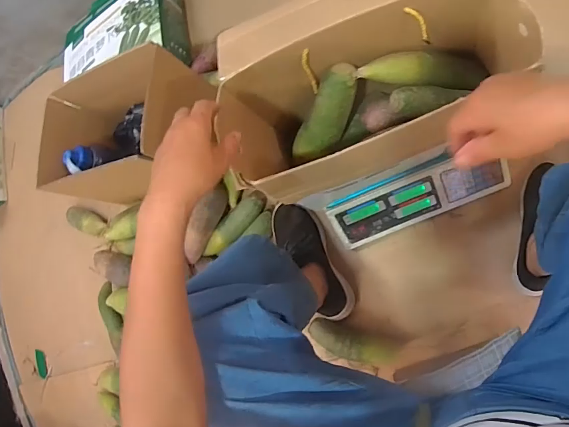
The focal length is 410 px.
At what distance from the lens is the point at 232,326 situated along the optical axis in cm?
38.1

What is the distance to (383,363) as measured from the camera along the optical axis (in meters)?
0.723

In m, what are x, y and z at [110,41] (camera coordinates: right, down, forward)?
(-0.479, -0.422, 0.915)

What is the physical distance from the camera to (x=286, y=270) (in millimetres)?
615

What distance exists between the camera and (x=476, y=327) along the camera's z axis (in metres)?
0.681

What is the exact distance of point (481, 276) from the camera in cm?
68.4

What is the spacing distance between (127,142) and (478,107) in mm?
876

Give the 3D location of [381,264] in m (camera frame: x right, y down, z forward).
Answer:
(0.180, 0.095, 0.746)

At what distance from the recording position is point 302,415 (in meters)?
0.353

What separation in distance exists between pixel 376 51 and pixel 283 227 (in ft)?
1.243

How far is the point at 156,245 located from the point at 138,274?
1.09 inches

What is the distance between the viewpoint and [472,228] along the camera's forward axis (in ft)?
2.260

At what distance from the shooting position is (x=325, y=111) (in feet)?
1.833

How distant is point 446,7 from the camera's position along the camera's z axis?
1.488 feet

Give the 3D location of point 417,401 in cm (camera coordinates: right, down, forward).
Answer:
(14.5, 22.2, 42.5)

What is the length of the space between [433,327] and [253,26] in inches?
23.49
